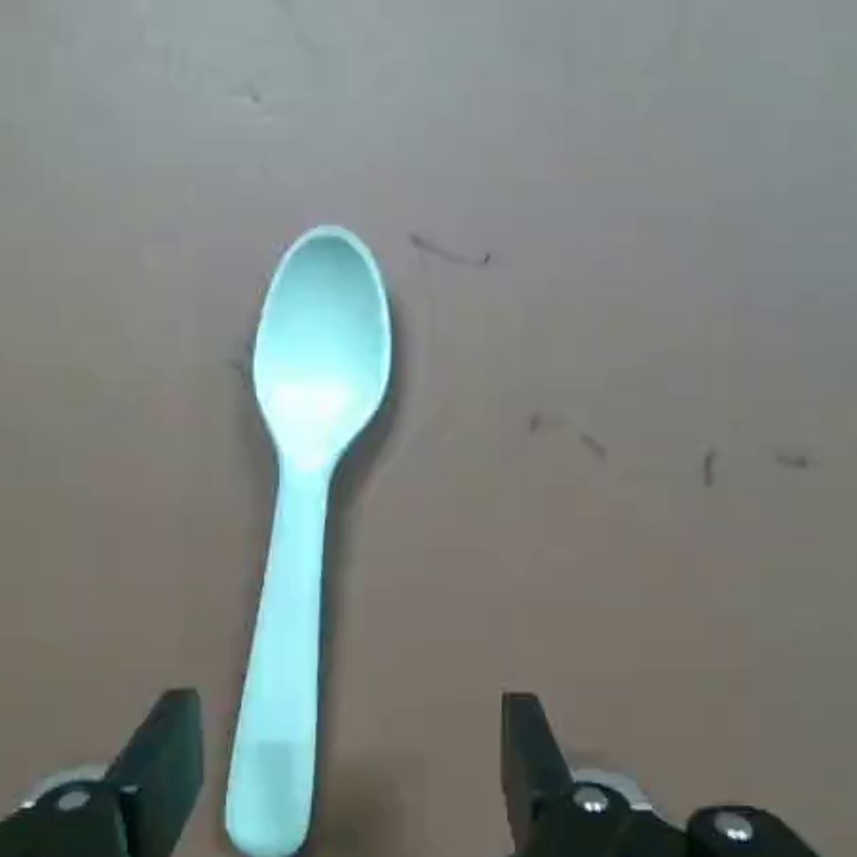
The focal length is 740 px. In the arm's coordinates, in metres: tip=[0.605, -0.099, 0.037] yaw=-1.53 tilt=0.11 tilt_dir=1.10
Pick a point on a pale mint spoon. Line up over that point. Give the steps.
Pale mint spoon: pixel (303, 512)
Going straight down, the gripper lands at: (373, 670)
Gap right in the image ≈ -0.015 m
Gap up in the image ≈ 0.041 m
Image right, in the arm's axes = (cos(yaw), sin(yaw)) = (cos(-1.53), sin(-1.53)) = (0.041, -0.999)
Image up, in the arm's axes = (-sin(yaw), cos(yaw)) = (0.999, 0.041)
Move = gap right · image right + gap up · image up = -0.015 · (0.041, -0.999) + 0.041 · (0.999, 0.041) = (0.040, 0.017) m
Goal = tip + move = (0.605, -0.099) + (0.040, 0.017) = (0.645, -0.082) m
Distance to move = √(0.040² + 0.017²) = 0.043 m
Lined up already (within 0.02 m)? 0.043 ≥ 0.02, so no
